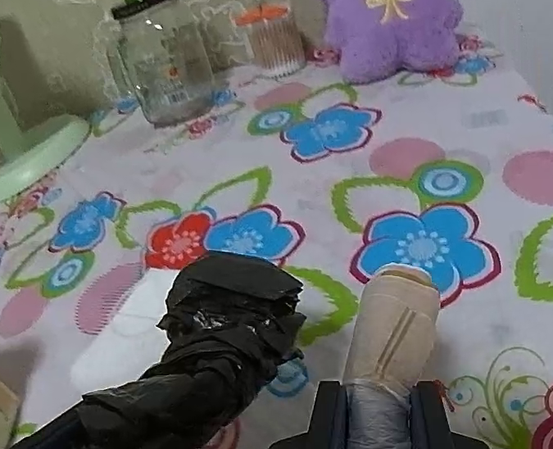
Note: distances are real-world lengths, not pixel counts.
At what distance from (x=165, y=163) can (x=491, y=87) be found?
299 mm

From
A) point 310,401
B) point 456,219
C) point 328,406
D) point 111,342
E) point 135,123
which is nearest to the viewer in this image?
point 328,406

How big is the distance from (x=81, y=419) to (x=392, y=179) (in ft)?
0.84

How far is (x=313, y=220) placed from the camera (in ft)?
1.04

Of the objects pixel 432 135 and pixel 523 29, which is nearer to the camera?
pixel 432 135

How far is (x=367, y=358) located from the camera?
120 mm

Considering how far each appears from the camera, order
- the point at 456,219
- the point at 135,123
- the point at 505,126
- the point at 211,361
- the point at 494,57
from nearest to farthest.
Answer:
the point at 211,361 → the point at 456,219 → the point at 505,126 → the point at 494,57 → the point at 135,123

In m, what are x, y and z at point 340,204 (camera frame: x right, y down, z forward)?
(0.041, -0.013, 0.325)

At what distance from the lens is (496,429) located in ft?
0.57

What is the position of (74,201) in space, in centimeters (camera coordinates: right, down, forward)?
(-19.5, -2.5, 45.8)

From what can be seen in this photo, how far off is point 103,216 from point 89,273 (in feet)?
0.24

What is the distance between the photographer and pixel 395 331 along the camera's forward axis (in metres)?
0.12

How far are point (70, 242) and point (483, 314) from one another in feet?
1.07

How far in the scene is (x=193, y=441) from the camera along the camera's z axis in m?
0.13

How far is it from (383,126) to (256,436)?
0.27 meters

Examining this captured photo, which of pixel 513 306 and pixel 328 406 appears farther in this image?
pixel 513 306

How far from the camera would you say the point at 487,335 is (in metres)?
0.21

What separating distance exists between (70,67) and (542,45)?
0.63 metres

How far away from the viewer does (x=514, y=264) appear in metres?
0.24

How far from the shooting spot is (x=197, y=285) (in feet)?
0.57

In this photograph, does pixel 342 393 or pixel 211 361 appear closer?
pixel 342 393

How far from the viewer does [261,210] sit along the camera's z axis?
34.5 cm

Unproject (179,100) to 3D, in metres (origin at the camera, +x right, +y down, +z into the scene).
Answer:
(-0.103, -0.127, 0.505)
